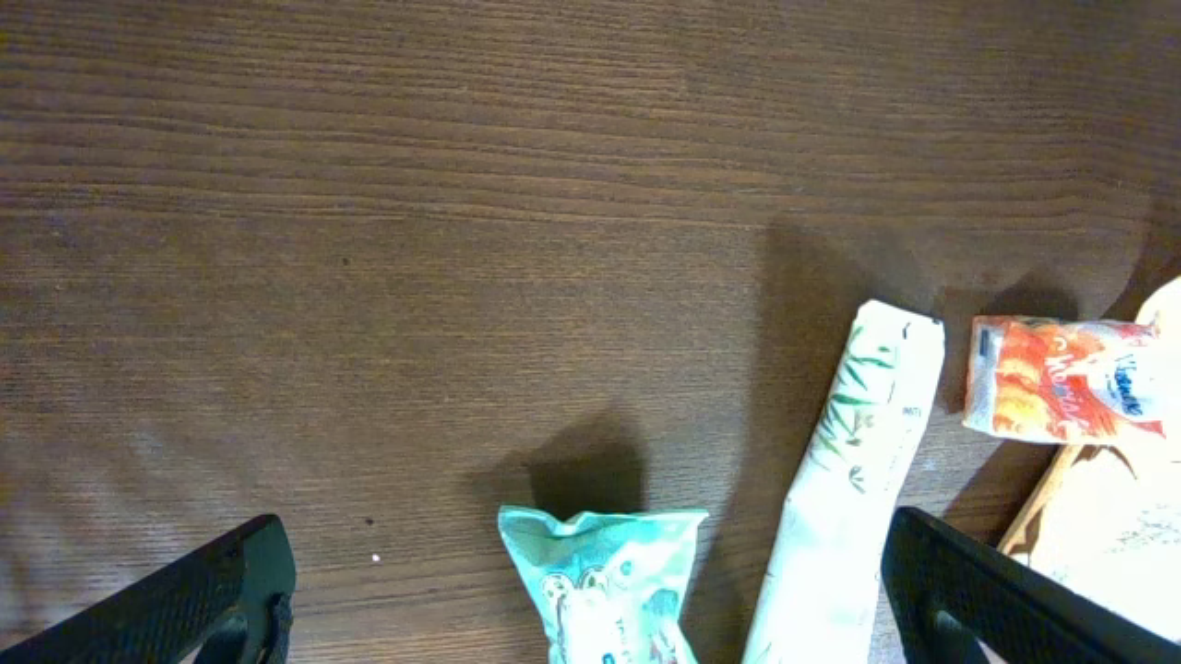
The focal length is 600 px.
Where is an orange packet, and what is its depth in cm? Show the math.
Position in the image: (1067, 386)
Endpoints: (1064, 441), (1070, 323)
Size in the image = sqrt((1070 - 1064)**2 + (441 - 323)**2) = 118 px
Real size ~ 5.2 cm
Depth = focal length * real size / size in the image = 600 * 5.2 / 118 = 26.4 cm
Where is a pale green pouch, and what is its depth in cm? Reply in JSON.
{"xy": [604, 563], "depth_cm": 22.8}
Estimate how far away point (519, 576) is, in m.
0.263
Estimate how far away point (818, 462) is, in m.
0.252
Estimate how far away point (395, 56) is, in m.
0.221
